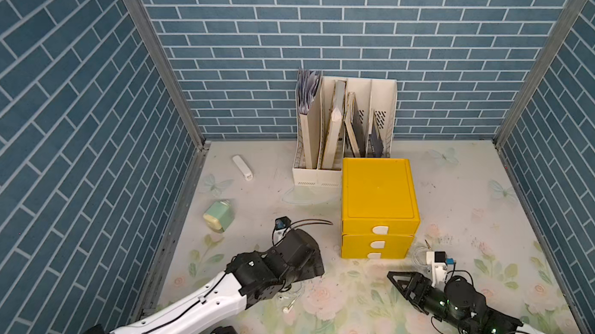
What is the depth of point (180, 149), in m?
1.148
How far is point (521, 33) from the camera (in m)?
0.947
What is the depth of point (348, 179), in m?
0.835
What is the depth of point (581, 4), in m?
0.855
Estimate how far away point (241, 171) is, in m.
1.097
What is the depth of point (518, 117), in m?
1.164
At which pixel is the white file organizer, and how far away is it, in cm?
(339, 119), 94.1 cm
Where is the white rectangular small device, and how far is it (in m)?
(247, 174), 1.095 m
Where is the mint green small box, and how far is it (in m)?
(219, 214), 0.937 m
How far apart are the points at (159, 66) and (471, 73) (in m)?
1.009
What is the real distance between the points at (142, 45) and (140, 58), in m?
0.045
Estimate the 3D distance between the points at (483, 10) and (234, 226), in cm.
97.6
